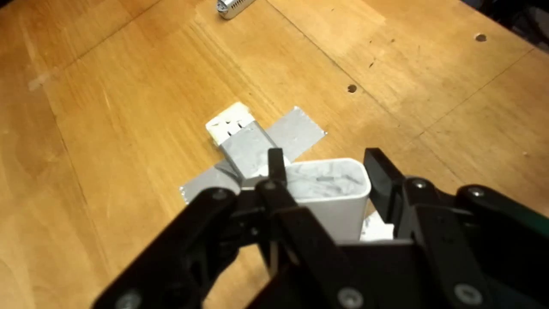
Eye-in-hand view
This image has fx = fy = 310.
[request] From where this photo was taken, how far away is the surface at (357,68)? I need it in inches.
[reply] 13.3 in
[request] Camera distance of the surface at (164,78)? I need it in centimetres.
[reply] 39.5 cm
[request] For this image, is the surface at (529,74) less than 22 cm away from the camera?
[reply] no
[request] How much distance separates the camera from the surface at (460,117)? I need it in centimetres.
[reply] 29.1 cm
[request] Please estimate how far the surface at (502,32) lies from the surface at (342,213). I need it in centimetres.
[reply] 29.6 cm
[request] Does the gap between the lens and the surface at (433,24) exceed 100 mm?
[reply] yes
